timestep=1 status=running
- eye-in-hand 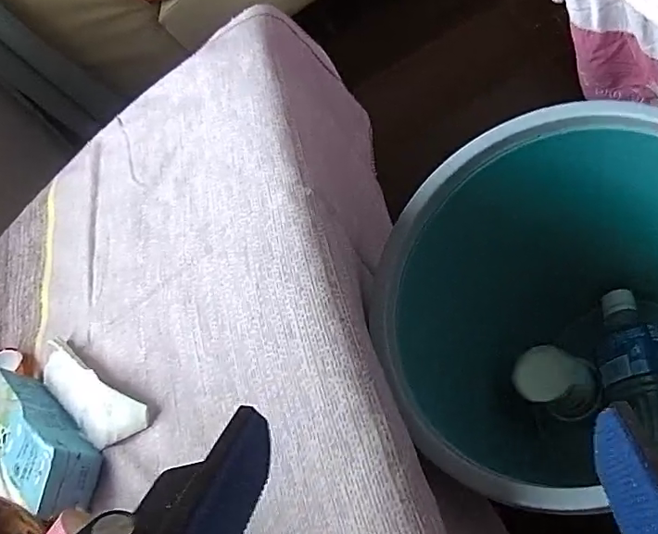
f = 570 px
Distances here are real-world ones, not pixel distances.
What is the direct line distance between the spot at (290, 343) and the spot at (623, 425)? 193 mm
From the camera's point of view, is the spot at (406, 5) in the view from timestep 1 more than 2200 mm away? No
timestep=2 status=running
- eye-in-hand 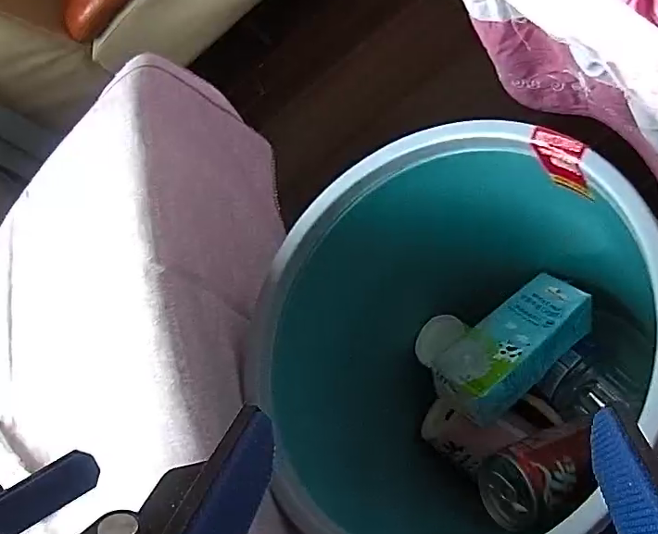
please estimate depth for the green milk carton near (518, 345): 365 mm
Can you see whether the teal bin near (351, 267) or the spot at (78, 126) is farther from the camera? The spot at (78, 126)
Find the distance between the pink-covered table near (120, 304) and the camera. 315 mm
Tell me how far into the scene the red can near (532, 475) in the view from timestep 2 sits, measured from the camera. 313 mm
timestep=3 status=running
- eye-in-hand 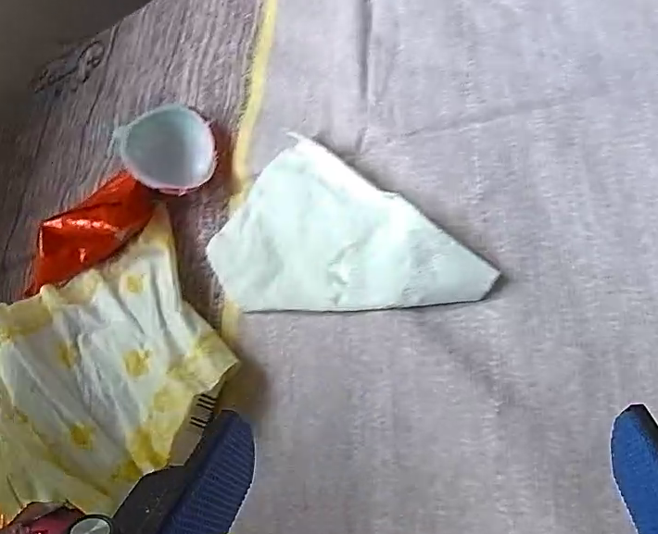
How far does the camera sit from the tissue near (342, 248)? 244 mm
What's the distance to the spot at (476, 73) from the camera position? 256 mm
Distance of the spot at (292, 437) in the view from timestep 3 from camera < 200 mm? No
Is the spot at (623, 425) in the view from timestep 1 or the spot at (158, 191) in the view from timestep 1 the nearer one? The spot at (623, 425) in the view from timestep 1
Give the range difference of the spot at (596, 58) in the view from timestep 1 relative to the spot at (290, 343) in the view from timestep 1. 240 mm
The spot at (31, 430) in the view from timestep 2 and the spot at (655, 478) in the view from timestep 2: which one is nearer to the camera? The spot at (655, 478) in the view from timestep 2
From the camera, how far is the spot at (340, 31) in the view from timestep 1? 1230 mm
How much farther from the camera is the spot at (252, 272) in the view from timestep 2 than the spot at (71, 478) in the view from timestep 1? 98 mm
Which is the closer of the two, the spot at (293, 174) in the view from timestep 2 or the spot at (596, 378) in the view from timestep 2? The spot at (596, 378) in the view from timestep 2
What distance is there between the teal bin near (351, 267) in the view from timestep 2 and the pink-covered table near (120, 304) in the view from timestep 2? 145 mm
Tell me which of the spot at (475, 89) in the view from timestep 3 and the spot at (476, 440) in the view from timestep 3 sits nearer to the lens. The spot at (476, 440) in the view from timestep 3
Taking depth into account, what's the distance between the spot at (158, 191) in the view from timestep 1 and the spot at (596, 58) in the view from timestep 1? 439 mm
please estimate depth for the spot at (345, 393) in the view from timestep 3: 233 mm
